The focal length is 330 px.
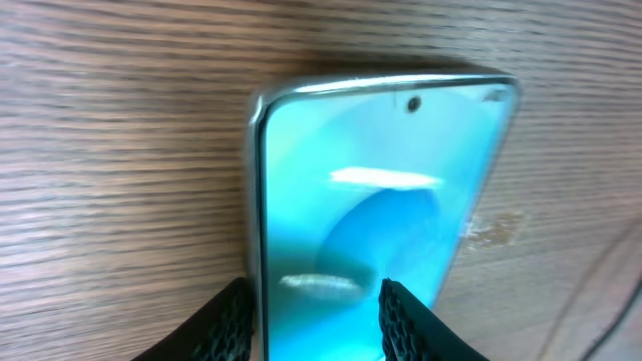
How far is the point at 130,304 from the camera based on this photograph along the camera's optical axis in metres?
0.095

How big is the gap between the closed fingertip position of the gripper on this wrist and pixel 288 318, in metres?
0.011

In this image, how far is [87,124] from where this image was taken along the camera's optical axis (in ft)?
0.222

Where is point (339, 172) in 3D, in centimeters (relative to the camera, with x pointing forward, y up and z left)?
(7.8, 0.2, -0.4)

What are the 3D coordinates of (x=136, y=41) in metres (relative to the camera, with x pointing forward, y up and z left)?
(0.063, 0.027, 0.036)

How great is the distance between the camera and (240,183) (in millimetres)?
85

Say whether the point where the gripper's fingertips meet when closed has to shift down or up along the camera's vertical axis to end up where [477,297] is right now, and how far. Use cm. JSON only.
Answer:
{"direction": "down", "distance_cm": 2.2}

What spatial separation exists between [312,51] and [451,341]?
2.62 inches

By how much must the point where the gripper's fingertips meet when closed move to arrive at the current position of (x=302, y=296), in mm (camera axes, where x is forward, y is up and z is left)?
(-2, 1, 5)

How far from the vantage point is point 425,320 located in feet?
0.225

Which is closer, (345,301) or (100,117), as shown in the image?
(100,117)

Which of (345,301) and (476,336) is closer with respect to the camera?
(345,301)

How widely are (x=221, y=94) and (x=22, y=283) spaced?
70 mm

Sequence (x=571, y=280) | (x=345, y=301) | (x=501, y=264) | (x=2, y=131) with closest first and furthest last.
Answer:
(x=2, y=131), (x=345, y=301), (x=501, y=264), (x=571, y=280)

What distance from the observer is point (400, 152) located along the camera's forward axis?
81 millimetres

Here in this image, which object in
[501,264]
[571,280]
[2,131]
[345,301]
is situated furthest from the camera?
[571,280]

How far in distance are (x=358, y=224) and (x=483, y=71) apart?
5.2cm

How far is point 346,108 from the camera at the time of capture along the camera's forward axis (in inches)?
2.77

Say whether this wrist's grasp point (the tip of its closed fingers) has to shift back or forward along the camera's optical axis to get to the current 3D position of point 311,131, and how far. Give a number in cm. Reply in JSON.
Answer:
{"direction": "back", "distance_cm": 2.5}

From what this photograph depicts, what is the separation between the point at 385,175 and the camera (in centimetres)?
8.3

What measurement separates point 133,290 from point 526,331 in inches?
8.45

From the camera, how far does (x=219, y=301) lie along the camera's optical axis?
3.00 inches

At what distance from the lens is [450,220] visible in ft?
0.336

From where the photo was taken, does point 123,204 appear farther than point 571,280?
No

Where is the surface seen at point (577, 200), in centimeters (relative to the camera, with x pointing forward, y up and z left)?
(13.9, -0.8, -11.1)

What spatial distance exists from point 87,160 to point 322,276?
0.064 metres

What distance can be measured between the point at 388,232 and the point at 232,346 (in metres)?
0.051
